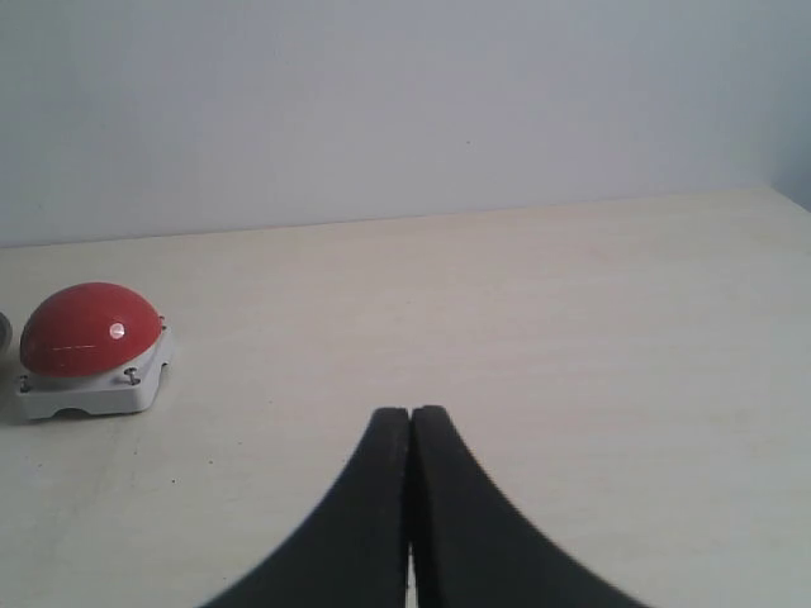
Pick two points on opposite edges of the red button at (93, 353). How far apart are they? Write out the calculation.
Real size ≈ 9.2 cm
Opposite edges: (89, 282), (97, 414)
Apparent size = √((97 − 89)² + (414 − 282)²) = 132 px
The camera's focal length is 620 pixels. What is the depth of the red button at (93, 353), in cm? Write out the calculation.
Distance from the camera = focal length × real size / apparent size = 620 × 9.2 / 132 = 43.2 cm
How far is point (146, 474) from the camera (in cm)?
38.2
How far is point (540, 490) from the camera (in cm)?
35.4
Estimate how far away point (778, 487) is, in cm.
34.8
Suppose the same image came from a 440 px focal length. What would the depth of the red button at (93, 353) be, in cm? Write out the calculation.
Distance from the camera = focal length × real size / apparent size = 440 × 9.2 / 132 = 30.7 cm
